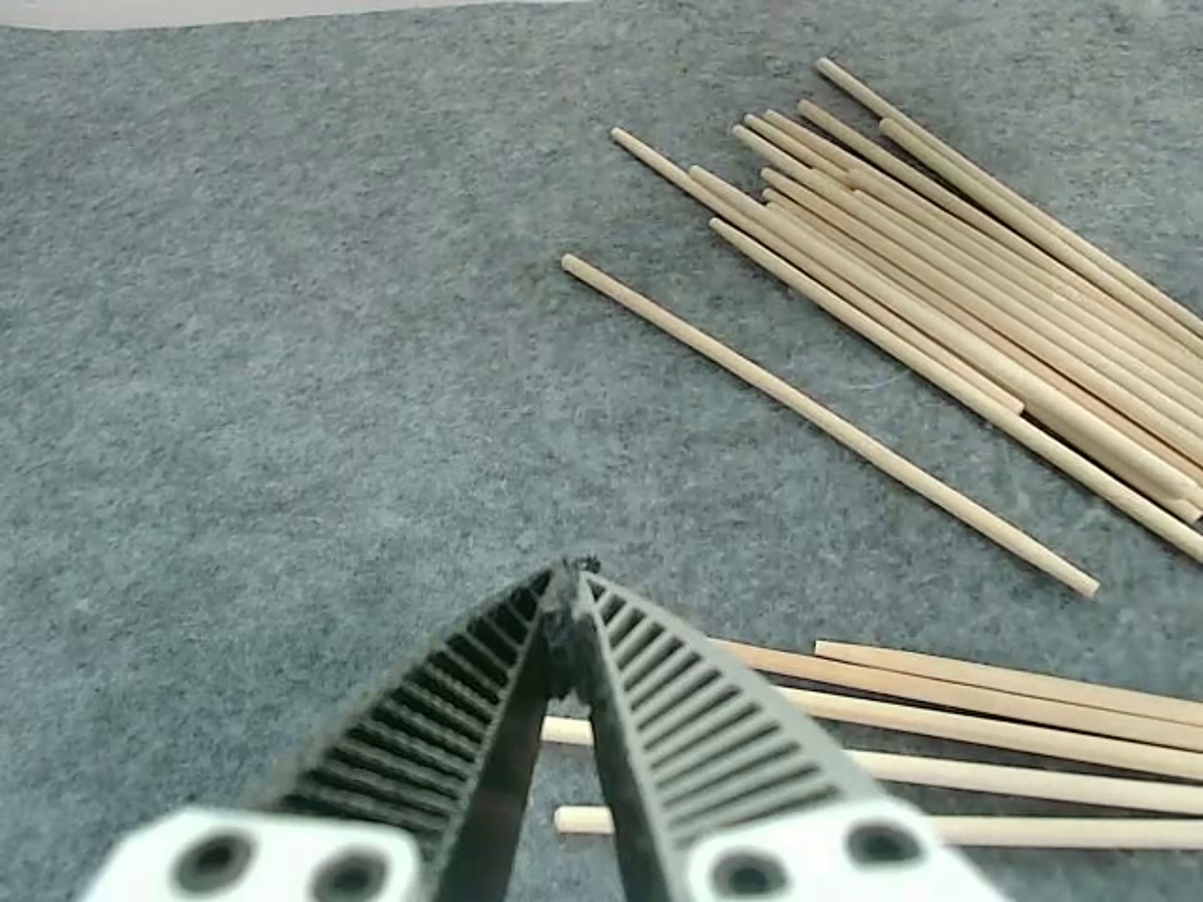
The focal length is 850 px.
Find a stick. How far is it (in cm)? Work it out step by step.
Position in the image: (841, 431)
Edges: (564, 256), (1094, 591)
Size in pixels = sqrt((1094 - 564)**2 + (591 - 256)**2) = 627 px
Physical size ~ 19.5 cm
Depth = focal length * physical size / size in pixels = 850 * 19.5 / 627 = 26.4 cm
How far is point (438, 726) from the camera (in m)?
0.096
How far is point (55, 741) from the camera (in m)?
0.221
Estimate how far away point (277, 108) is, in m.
0.391
